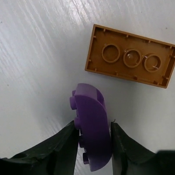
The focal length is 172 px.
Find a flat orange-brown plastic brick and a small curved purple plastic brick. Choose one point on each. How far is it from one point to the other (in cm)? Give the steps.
Flat orange-brown plastic brick: at (133, 56), depth ~ 12.5 cm
Small curved purple plastic brick: at (89, 103), depth ~ 11.4 cm
Gap in the image plane ~ 4.6 cm
Depth gap = 12.5 - 11.4 = 1.1 cm
Straight-line distance = sqrt(gap in the image plane**2 + depth gap**2) = sqrt(4.6**2 + 1.1**2) = 4.7 cm
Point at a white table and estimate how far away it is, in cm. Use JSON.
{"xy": [13, 66], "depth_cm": 13.1}
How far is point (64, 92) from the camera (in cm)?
14.1
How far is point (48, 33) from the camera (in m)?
0.125
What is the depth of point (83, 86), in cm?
13.0
